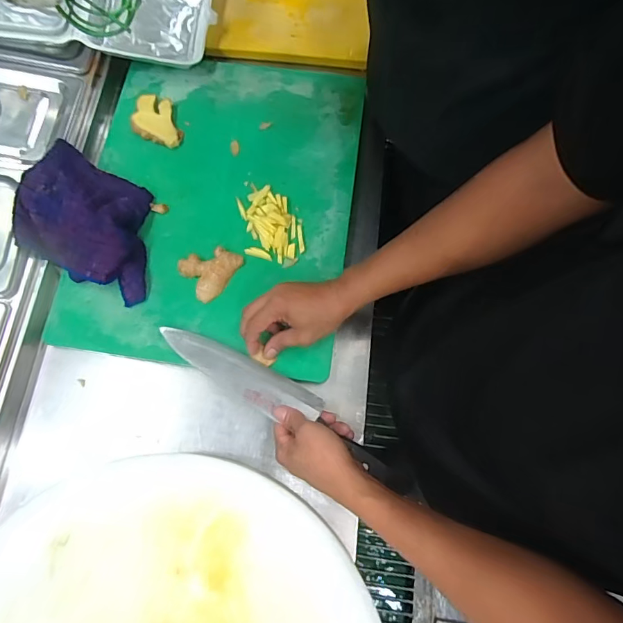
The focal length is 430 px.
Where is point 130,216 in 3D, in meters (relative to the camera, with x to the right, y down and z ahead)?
(-0.221, -0.115, 0.522)

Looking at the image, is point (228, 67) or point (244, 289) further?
point (228, 67)

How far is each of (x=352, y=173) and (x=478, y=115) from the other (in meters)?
0.207

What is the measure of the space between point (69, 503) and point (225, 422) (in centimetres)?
17.1

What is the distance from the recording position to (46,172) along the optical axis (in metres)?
0.503

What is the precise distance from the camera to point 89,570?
400 millimetres

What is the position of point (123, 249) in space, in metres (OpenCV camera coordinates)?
(-0.222, -0.073, 0.504)

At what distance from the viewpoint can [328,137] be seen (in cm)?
59.1

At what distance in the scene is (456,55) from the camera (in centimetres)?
35.9

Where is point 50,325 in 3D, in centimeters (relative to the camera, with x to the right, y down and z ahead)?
(-31.3, 1.7, 50.9)

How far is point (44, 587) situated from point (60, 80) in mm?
599

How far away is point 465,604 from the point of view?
1.027ft

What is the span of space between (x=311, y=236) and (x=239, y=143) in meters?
0.167

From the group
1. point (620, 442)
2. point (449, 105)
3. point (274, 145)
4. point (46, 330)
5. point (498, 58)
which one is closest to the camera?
point (620, 442)

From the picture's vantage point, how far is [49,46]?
0.574 meters

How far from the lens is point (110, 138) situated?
579 mm

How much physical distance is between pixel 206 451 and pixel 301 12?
24.69 inches

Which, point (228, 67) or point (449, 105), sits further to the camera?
point (228, 67)

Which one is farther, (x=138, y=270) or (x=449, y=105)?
(x=138, y=270)

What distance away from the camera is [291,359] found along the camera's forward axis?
50.1cm

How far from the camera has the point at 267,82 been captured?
24.24 inches

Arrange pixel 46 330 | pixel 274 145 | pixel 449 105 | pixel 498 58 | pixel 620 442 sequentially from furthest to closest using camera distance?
1. pixel 274 145
2. pixel 46 330
3. pixel 449 105
4. pixel 498 58
5. pixel 620 442

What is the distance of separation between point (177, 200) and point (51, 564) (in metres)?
0.422
